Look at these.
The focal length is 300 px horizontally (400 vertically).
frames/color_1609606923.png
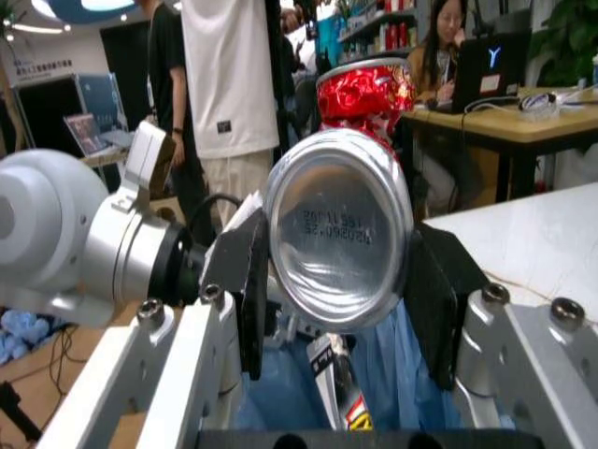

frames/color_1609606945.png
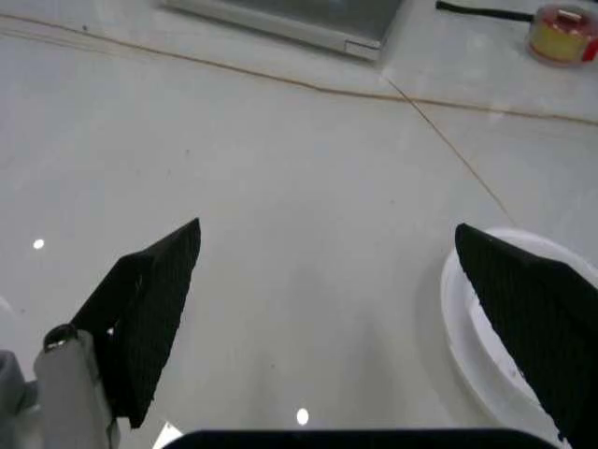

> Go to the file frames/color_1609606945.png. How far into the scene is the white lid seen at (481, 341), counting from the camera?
16.1 centimeters
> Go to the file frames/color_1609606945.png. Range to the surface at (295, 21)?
34.5 centimeters
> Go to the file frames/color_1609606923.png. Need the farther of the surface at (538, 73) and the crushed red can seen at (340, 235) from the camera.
the surface at (538, 73)
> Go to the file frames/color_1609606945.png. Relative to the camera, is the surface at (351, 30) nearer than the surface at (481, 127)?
no
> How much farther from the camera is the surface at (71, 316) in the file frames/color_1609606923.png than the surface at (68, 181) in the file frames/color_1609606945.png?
4.4 centimeters
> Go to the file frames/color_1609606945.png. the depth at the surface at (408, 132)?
26.2 centimeters
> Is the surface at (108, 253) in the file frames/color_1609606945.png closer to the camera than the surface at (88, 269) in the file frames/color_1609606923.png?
yes
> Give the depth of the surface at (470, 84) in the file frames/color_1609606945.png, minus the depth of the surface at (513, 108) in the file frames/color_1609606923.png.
-103.8 centimeters
